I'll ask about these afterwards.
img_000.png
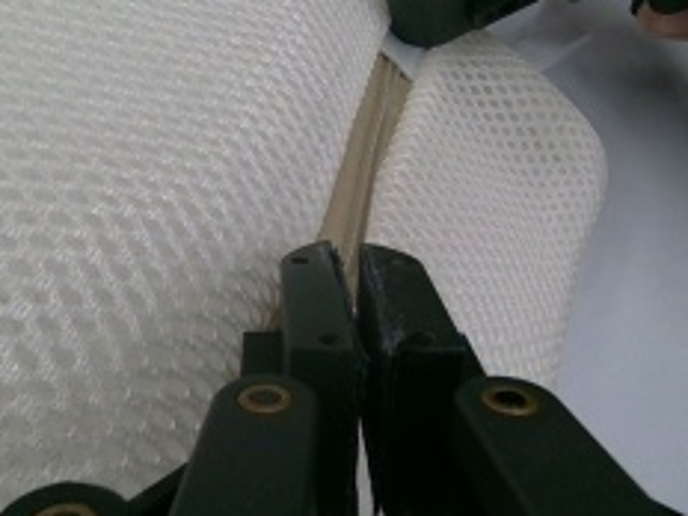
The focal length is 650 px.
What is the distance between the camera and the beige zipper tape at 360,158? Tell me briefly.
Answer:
Maybe 165 millimetres.
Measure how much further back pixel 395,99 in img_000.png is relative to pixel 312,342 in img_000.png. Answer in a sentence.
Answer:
Depth difference is 94 millimetres.
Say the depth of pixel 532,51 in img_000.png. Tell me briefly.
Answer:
Estimated at 215 millimetres.
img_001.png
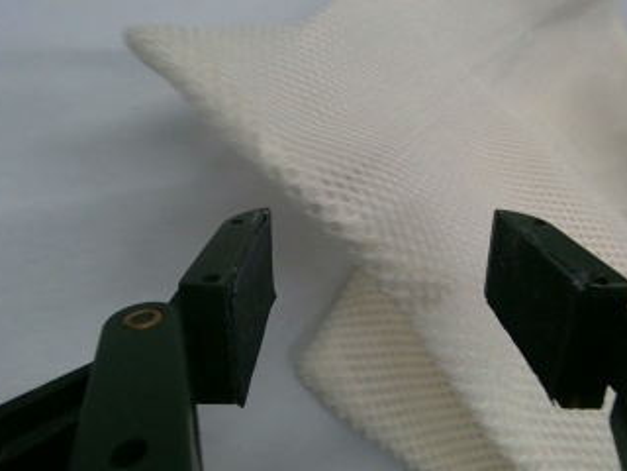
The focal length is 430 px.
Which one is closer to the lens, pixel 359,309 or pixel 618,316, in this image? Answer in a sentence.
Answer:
Pretty sure it's pixel 618,316.
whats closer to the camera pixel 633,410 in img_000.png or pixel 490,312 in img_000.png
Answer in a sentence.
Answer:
The nearer one is pixel 490,312 in img_000.png.
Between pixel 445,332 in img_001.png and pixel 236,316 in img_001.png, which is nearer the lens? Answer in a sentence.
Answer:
It's pixel 236,316 in img_001.png.
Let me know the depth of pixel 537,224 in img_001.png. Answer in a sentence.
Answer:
Pixel 537,224 in img_001.png sits about 93 millimetres away.
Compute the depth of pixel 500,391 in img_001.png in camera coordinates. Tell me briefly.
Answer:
Roughly 146 millimetres.
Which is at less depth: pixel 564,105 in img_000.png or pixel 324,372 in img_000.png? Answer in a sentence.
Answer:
Pixel 324,372 in img_000.png sits closer.
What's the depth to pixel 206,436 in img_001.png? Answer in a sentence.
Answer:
Its depth is about 145 millimetres.
